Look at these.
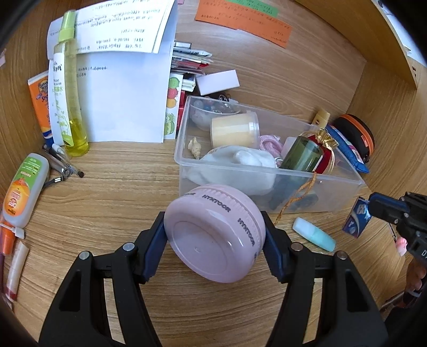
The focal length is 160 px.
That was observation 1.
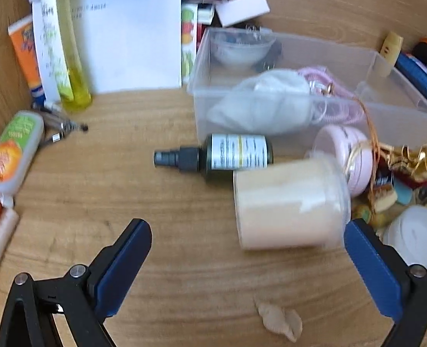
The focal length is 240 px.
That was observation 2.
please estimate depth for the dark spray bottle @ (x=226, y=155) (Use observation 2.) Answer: The camera is separated from the dark spray bottle @ (x=226, y=155) by 17.5 centimetres.
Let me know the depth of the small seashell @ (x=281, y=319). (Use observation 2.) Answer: The distance between the lens and the small seashell @ (x=281, y=319) is 12.2 centimetres.
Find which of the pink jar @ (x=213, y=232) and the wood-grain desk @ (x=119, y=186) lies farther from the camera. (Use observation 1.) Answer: Between the pink jar @ (x=213, y=232) and the wood-grain desk @ (x=119, y=186), the one lying at greater depth is the wood-grain desk.
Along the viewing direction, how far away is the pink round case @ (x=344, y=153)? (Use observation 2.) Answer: The distance from the camera to the pink round case @ (x=344, y=153) is 15.0 centimetres.
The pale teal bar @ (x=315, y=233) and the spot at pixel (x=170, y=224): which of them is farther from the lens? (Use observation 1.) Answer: For the pale teal bar @ (x=315, y=233) versus the spot at pixel (x=170, y=224), the deeper object is the pale teal bar @ (x=315, y=233).
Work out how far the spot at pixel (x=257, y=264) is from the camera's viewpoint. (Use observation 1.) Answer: The image puts the spot at pixel (x=257, y=264) at a depth of 14.3 centimetres.
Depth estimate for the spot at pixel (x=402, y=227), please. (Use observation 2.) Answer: The spot at pixel (x=402, y=227) appears at a camera distance of 13.7 centimetres.
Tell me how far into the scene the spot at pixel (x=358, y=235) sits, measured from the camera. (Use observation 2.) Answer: By my estimate, the spot at pixel (x=358, y=235) is 8.8 centimetres from the camera.
